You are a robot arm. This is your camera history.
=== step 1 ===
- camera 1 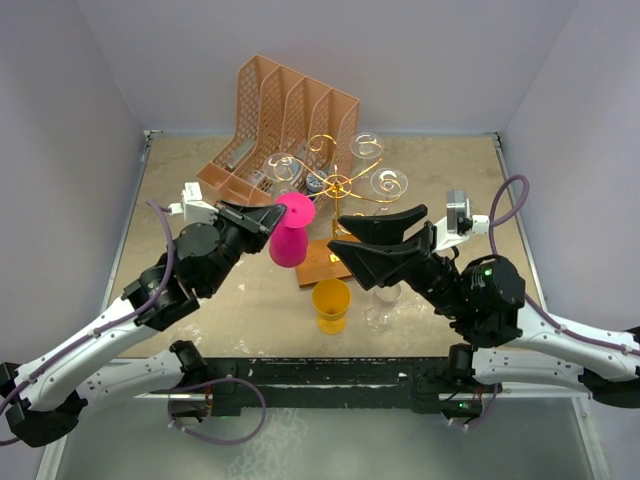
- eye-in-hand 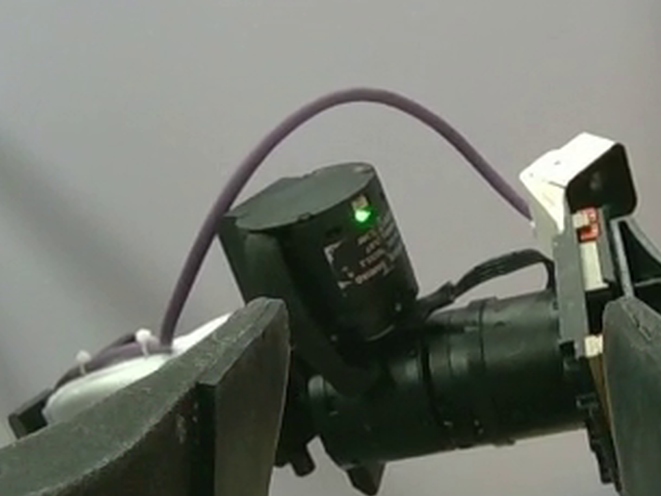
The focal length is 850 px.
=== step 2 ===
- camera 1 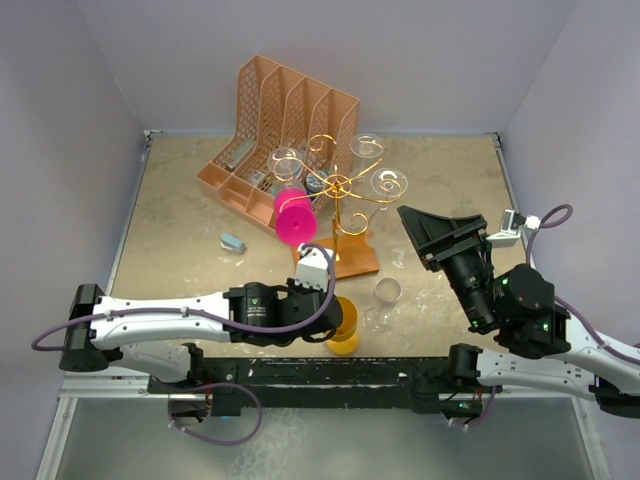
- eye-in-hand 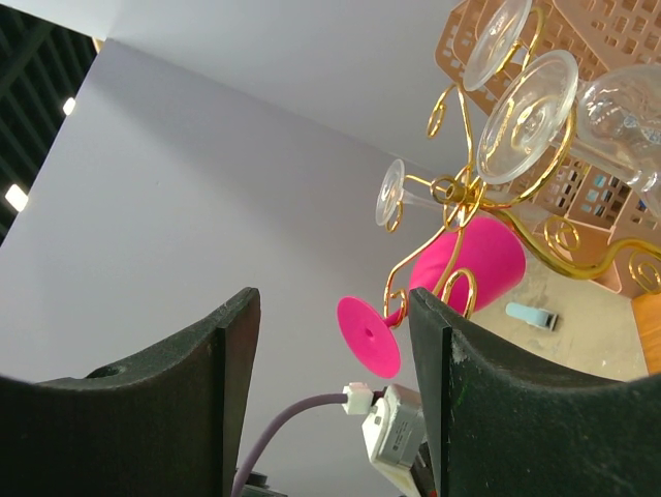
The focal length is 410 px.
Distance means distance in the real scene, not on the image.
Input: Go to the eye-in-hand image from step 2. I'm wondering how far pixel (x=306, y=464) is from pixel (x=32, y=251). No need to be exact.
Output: 0.68 m.
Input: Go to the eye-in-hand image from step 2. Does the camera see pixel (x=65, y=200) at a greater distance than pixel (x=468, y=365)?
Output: Yes.
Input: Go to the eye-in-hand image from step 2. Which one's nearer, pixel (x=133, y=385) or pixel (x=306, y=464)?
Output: Pixel (x=133, y=385).
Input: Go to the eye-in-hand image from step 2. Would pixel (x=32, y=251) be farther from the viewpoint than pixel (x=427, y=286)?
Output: Yes.
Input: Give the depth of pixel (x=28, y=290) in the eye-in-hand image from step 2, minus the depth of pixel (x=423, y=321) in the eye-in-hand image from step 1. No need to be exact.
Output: 0.42 m.
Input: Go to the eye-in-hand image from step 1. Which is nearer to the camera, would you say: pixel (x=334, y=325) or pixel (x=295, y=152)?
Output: Pixel (x=334, y=325).
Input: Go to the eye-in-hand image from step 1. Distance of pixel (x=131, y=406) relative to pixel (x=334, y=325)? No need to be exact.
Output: 0.22 m.
